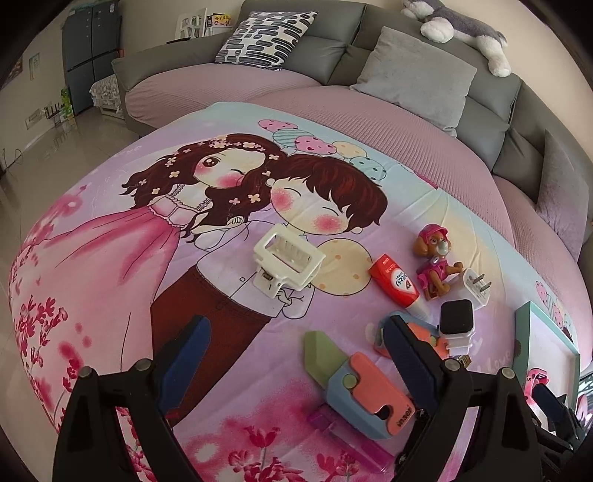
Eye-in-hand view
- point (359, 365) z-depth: 5.5 inches
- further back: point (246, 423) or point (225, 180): point (225, 180)
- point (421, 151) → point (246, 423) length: 21.5 inches
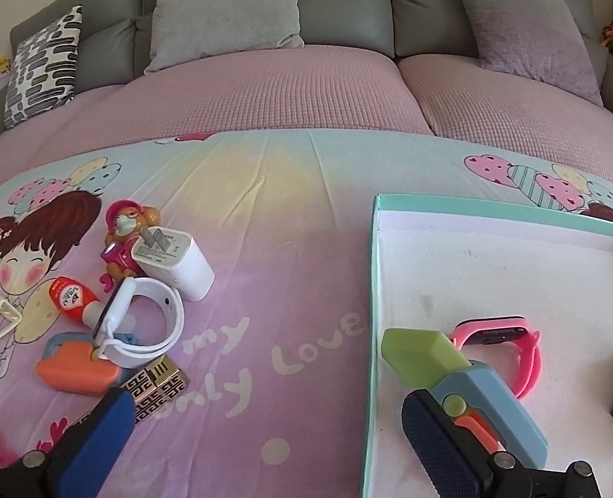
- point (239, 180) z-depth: 11.1 inches
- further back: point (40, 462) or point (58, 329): point (58, 329)
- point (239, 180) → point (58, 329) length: 7.8 inches
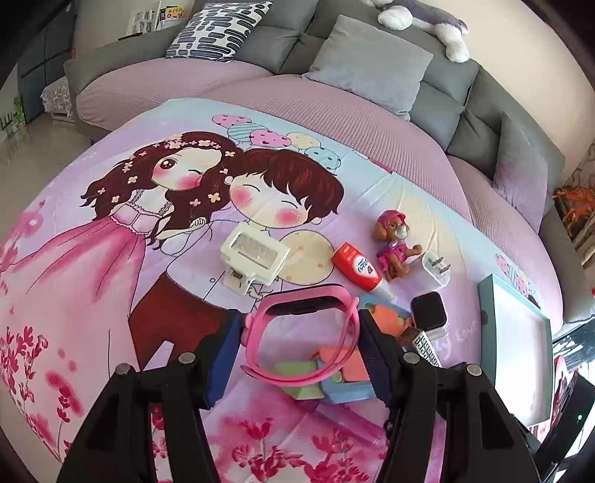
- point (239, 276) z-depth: 6.9 inches
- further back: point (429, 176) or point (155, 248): point (429, 176)
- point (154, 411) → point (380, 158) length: 20.0 inches
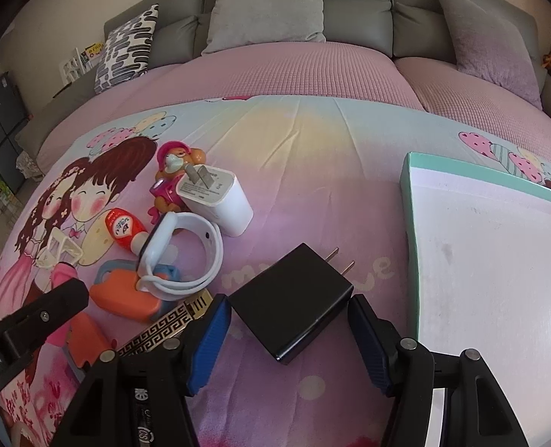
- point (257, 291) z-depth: 4.3 inches
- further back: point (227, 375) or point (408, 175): point (408, 175)
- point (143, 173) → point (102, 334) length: 6.5 inches
